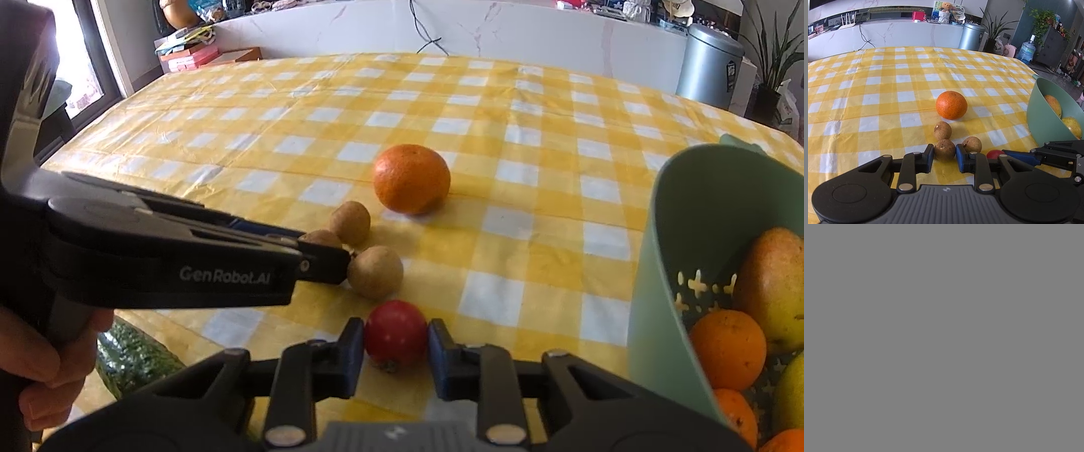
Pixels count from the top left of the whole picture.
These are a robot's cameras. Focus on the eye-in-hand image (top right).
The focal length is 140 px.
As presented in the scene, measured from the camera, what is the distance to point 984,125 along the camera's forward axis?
219 millimetres

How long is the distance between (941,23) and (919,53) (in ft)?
4.700

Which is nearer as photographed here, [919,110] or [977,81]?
[919,110]

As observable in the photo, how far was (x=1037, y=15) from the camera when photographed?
1583 mm

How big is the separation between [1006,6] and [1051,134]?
2369mm

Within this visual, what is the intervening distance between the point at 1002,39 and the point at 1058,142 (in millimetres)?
2482

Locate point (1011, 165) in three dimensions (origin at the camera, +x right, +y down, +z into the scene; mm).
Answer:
(46, 38, 84)

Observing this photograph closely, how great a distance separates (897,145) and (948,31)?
5.451 ft

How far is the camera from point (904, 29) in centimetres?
128.0

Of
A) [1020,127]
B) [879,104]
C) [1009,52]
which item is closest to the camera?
[879,104]

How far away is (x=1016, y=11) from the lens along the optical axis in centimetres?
163.8

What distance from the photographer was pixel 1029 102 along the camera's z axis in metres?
0.228

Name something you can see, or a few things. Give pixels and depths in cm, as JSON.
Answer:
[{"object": "basket", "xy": [1041, 110], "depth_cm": 18.0}, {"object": "orange", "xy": [951, 105], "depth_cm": 19.0}, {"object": "cloth", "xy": [872, 88], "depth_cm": 23.1}, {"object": "brown longan", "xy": [944, 149], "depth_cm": 14.5}]

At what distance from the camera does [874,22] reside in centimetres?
113.3

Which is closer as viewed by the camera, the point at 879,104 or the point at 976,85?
the point at 879,104

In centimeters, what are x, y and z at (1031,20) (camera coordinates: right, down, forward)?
(162.7, -175.6, 176.5)

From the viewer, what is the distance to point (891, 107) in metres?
0.207

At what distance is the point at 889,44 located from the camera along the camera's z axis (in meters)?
1.338
